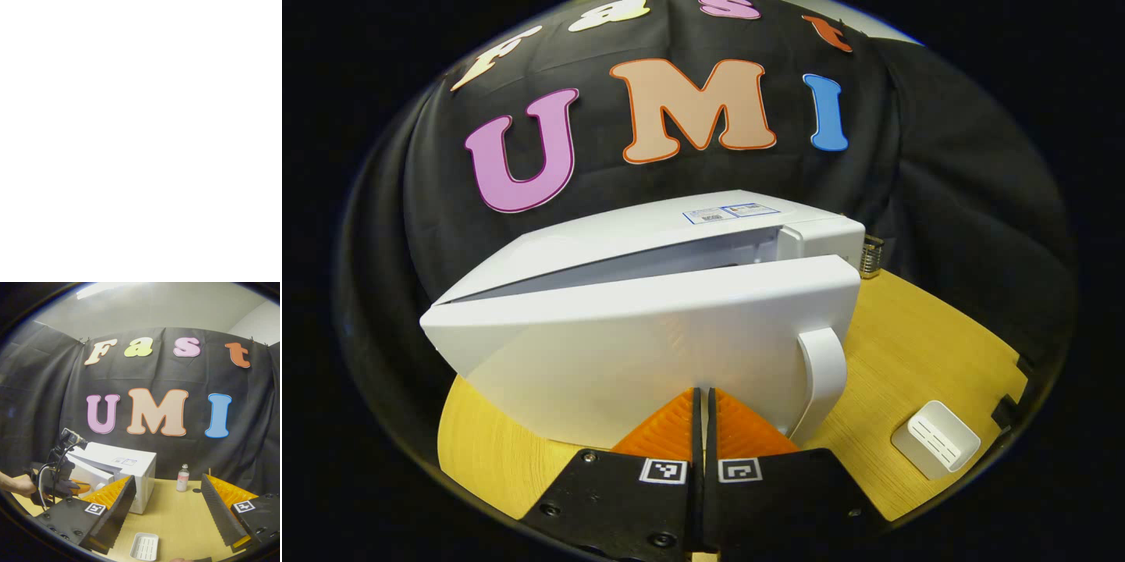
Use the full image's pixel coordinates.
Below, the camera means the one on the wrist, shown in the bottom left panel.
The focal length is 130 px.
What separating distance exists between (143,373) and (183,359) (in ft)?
0.931

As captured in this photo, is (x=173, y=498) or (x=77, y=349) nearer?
(x=173, y=498)

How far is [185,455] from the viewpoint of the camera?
0.694 m

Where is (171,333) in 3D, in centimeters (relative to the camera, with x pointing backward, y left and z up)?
(-73.1, -18.8, 80.2)

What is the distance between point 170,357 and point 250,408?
2.141ft

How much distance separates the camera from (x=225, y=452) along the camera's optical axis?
620 mm

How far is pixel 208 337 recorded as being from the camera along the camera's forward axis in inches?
24.69

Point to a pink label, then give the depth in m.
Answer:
(183, 478), 0.564 m

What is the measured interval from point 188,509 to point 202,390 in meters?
0.735

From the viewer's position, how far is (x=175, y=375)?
69.9 centimetres

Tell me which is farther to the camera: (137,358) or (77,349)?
(77,349)

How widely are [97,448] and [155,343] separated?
880 mm

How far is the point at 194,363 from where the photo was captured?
66.2cm

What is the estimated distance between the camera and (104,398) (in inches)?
33.31

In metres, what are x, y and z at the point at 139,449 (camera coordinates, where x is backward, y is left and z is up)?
(-0.770, 0.008, -0.195)

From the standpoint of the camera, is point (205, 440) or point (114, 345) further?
point (114, 345)

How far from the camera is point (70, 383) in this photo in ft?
3.060

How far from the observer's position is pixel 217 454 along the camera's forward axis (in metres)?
0.642
